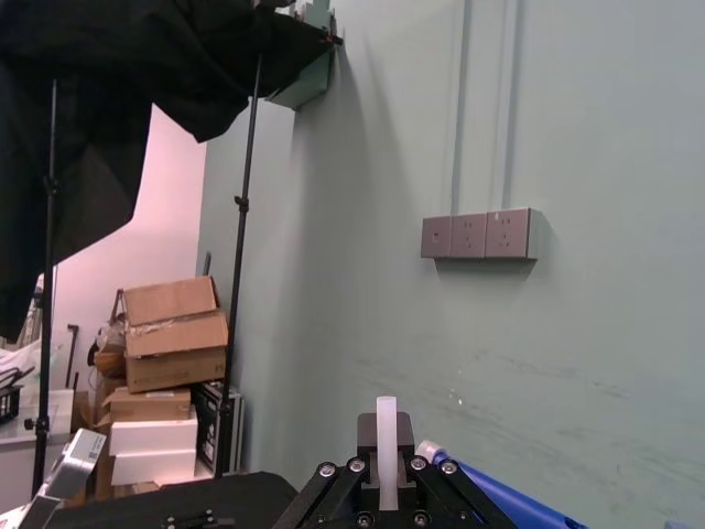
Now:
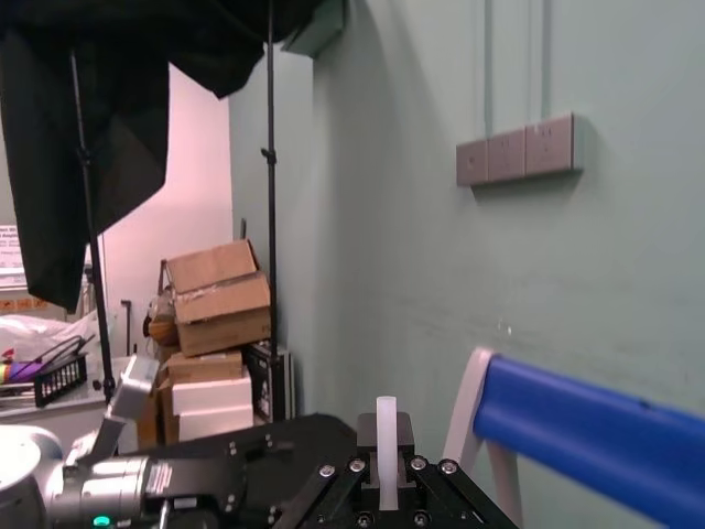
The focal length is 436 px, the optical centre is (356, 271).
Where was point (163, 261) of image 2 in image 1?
[120, 291]
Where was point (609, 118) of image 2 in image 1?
[562, 216]
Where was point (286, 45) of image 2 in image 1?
[270, 97]
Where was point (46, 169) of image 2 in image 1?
[9, 194]
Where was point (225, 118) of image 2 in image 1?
[201, 154]
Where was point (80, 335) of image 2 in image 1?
[18, 367]
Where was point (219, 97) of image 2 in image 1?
[199, 141]
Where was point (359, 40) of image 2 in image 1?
[341, 103]
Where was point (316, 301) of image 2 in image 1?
[274, 347]
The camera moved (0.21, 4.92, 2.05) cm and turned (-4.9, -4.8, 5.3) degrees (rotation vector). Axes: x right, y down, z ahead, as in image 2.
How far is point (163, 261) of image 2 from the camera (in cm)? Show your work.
In image 1: (120, 291)
Lens distortion: small
With the camera's turn undone = (120, 291) rotated by (4.9, 4.8, -5.3) degrees = (167, 273)
Parallax in y = 273 - 261 = 12 px
Pixels from centre = 273 - 271 = 2 px
Depth = (focal length * move down - pixels from centre * move ahead) / parallax = (436 * 4.92 - 2 * 2.05) / 12 = (2145.12 - 4.1) / 12 = 2141.02 / 12 = 178.4 cm
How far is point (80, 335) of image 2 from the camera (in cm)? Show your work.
In image 1: (18, 367)
Lens distortion: small
With the camera's turn undone = (18, 367) rotated by (4.9, 4.8, -5.3) degrees = (86, 351)
Parallax in y = 351 - 335 = 16 px
Pixels from centre = 351 - 271 = 80 px
Depth = (focal length * move down - pixels from centre * move ahead) / parallax = (436 * 4.92 - 80 * 2.05) / 16 = (2145.12 - 164) / 16 = 1981.12 / 16 = 123.8 cm
